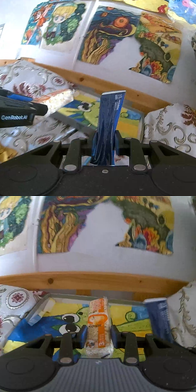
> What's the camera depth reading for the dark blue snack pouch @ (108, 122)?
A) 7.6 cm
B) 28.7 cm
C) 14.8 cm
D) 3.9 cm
C) 14.8 cm
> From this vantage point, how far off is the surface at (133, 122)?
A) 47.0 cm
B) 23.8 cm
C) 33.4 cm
A) 47.0 cm
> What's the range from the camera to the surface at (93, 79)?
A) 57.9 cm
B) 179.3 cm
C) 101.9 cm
A) 57.9 cm
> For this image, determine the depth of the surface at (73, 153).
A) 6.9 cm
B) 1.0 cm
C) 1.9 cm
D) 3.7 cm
A) 6.9 cm
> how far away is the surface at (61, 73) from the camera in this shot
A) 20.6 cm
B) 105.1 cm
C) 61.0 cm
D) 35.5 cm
C) 61.0 cm
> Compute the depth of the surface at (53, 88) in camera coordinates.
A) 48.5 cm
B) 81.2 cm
A) 48.5 cm
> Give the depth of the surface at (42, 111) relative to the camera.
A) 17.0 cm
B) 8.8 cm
A) 17.0 cm
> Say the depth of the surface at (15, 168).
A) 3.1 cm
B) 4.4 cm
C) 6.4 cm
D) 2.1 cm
B) 4.4 cm
